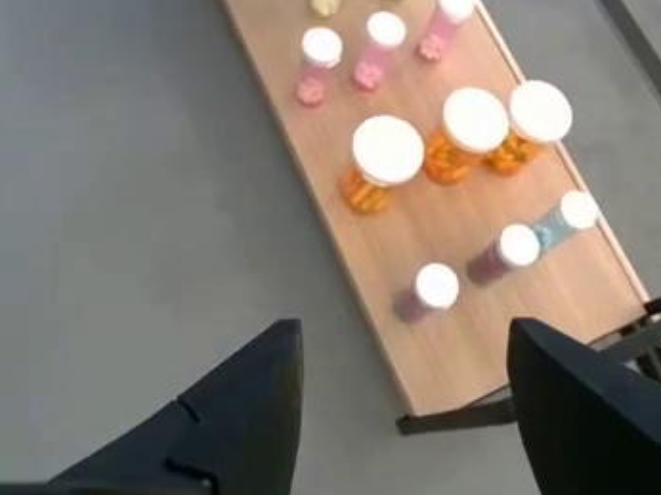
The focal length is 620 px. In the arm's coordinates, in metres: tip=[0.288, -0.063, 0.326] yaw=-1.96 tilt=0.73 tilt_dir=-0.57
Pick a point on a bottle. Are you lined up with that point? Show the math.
Bottle: pixel (472, 129)
Going straight down, the gripper lands at: (292, 450)
Offset right in the image ≈ 0.098 m
Offset up in the image ≈ 0.190 m
Image right, in the arm's axes = (cos(yaw), sin(yaw)) = (cos(-1.96), sin(-1.96)) = (-0.379, -0.925)
Image up, in the arm's axes = (-sin(yaw), cos(yaw)) = (0.925, -0.379)
Move = offset right × image right + offset up × image up = 0.098 × (-0.379, -0.925) + 0.190 × (0.925, -0.379) = (0.139, -0.163) m
Target = tip + move = (0.288, -0.063) + (0.139, -0.163) = (0.427, -0.226) m
Distance to move = √(0.139² + (-0.163)²) = 0.214 m
Lined up (within 0.02 m)? 0.214 ≥ 0.02, so no
